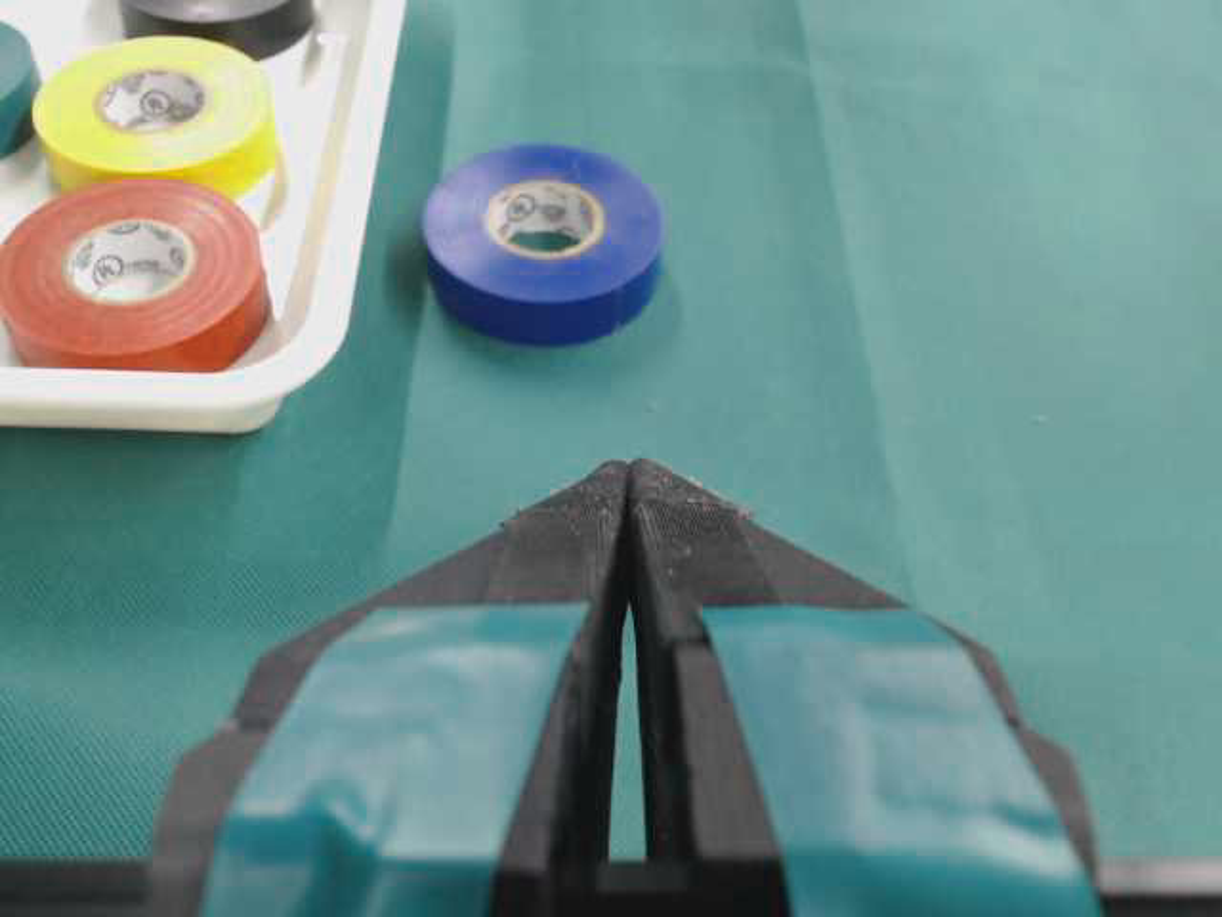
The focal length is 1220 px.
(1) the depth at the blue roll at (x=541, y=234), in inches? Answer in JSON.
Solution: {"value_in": 15.1}
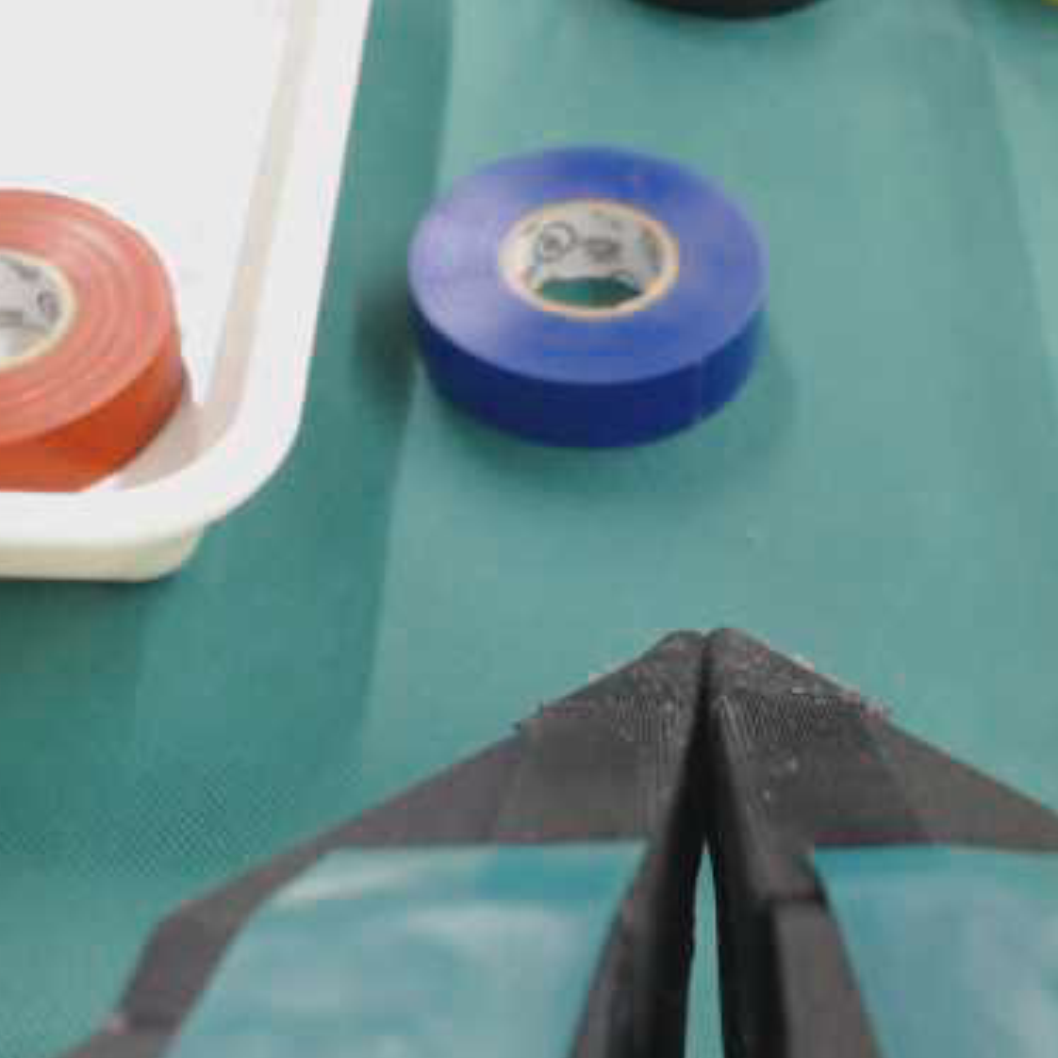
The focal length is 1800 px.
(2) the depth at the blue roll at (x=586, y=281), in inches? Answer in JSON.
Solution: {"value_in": 15.6}
